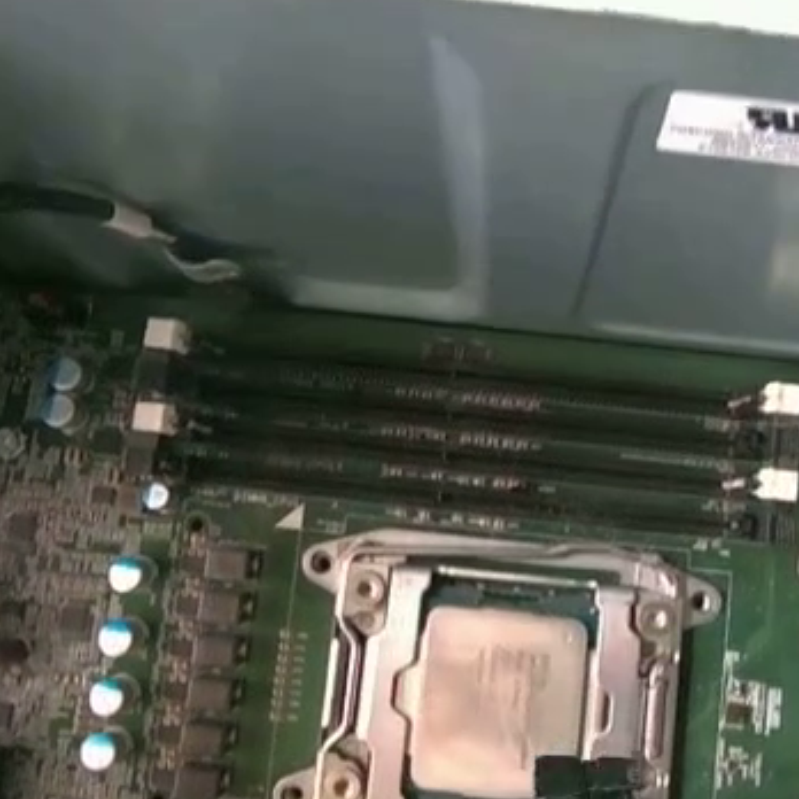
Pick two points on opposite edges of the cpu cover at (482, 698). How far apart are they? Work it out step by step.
Real span: about 8.3 cm
Edge pixels: (330, 679), (676, 723)
Apparent span = sqrt((676 - 330)^2 + (723 - 679)^2) = 349 px
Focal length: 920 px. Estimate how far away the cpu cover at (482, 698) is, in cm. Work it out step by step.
Distance from the camera = focal length * real span / apparent span = 920 * 8.3 / 349 = 21.9 cm
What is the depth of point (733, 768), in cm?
22.0
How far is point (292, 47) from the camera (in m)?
0.121
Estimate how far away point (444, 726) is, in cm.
21.2
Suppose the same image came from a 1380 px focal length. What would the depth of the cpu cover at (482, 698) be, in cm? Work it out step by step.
Distance from the camera = focal length * real span / apparent span = 1380 * 8.3 / 349 = 32.8 cm
